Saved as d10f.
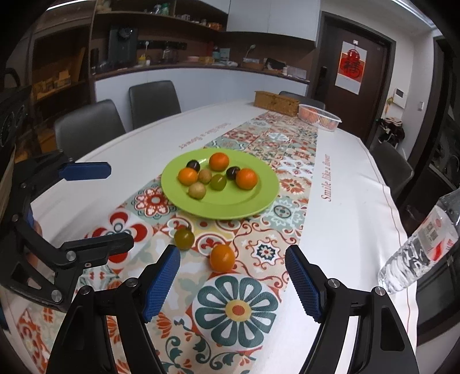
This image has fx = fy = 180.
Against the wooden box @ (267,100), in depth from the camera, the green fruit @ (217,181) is closer.
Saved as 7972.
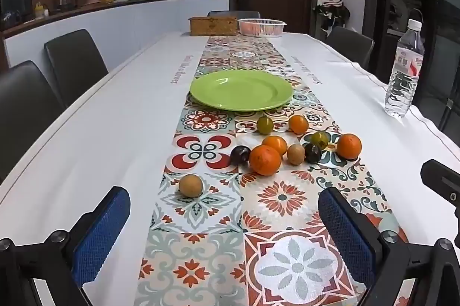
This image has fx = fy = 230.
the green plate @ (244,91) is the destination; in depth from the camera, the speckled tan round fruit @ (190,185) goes farther
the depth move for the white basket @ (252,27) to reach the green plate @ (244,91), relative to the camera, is closer
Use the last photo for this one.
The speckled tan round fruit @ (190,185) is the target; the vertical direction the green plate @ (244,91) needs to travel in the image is down.
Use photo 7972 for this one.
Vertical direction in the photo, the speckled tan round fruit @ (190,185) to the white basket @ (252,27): up.
